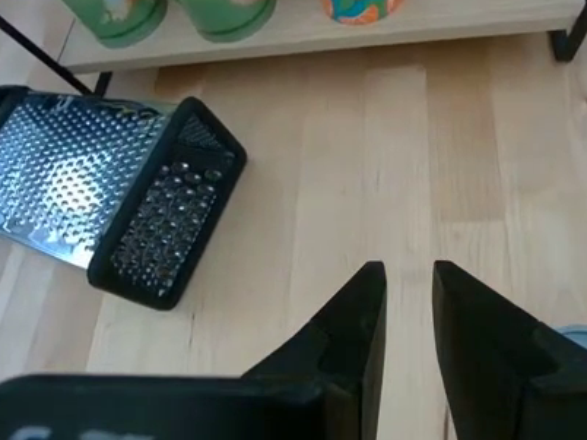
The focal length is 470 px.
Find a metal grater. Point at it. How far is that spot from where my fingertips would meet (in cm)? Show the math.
Where the fingertips would meet: at (406, 279), depth ≈ 11.0 cm
Metal grater: at (41, 192), depth ≈ 30.2 cm
Ahead = object depth − fingertip depth = 30.2 − 11.0 = 19.2 cm
Right of the fingertips ≈ -21.6 cm
Down from the fingertips ≈ -2.2 cm
Distance = √(ahead² + right² + down²) = √(19.2² + (-21.6)² + (-2.2)²) = 29.0 cm
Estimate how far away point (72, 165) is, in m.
0.30
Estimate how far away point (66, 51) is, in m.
0.38
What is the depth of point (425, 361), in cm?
27.8
